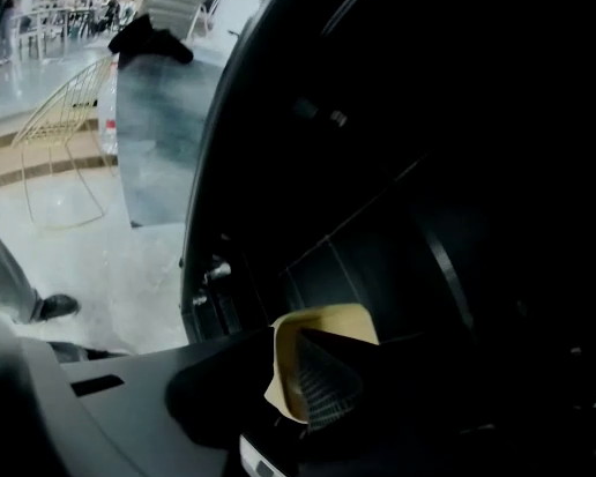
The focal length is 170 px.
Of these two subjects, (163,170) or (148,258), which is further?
(148,258)

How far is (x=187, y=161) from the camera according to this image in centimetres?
62.1

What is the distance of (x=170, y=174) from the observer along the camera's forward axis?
0.624 m

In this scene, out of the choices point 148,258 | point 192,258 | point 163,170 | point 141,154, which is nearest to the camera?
point 192,258

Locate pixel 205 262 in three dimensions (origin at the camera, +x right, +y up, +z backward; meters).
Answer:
(-0.181, -0.046, -0.313)

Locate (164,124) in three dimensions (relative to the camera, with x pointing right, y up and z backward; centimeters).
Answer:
(-44.3, 39.6, -44.3)

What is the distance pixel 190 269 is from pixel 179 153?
0.538 m

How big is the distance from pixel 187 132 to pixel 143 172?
24.9cm

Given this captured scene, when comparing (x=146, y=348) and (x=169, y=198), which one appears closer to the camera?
(x=146, y=348)

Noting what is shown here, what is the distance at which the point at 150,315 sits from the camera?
23.13 inches

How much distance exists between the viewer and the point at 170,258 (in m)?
0.772

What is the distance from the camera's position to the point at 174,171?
62.4 centimetres

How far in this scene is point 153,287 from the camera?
655mm

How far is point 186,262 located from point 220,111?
0.271 m

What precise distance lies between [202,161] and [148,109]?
0.544 m

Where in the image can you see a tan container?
[334, 322]

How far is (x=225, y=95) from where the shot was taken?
0.107m

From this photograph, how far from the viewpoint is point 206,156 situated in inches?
5.73
